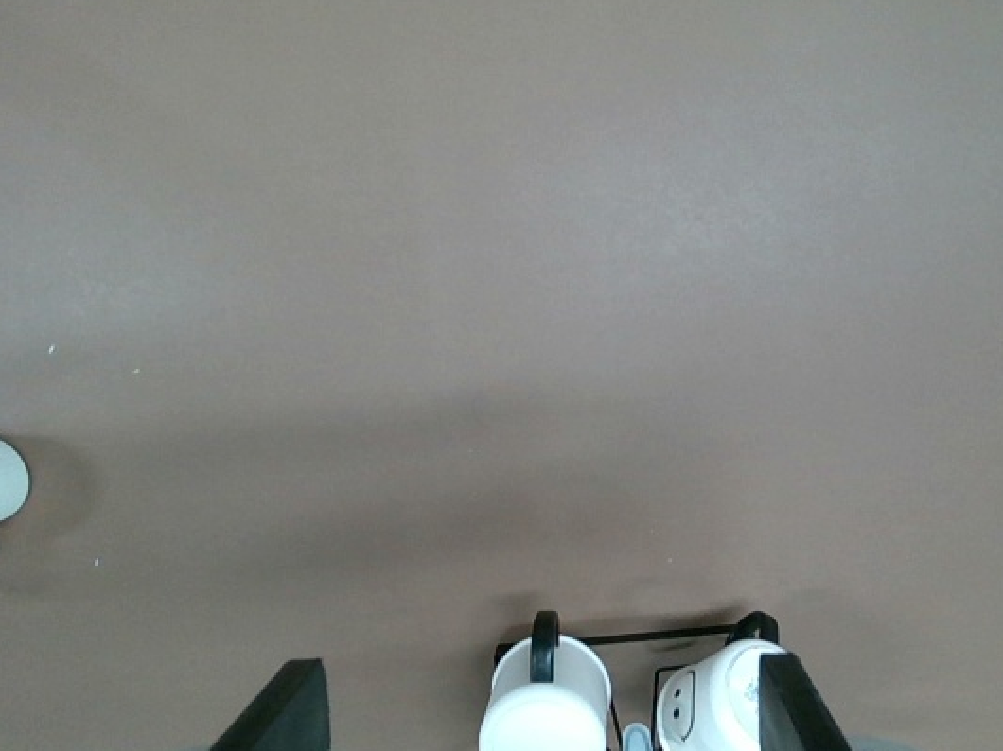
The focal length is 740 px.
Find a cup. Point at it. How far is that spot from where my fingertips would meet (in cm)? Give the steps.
Where the fingertips would meet: at (545, 668), depth ≈ 16.4 cm
Cup: at (547, 710), depth ≈ 49.4 cm
Ahead = object depth - fingertip depth = 49.4 - 16.4 = 33.0 cm
Right of the fingertips ≈ -2.0 cm
Down from the fingertips ≈ 14.9 cm
Straight-line distance = √(ahead² + right² + down²) = √(33.0² + (-2.0)² + 14.9²) = 36.3 cm
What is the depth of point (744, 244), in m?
0.589
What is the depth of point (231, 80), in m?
0.569
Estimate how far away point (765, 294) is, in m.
0.595
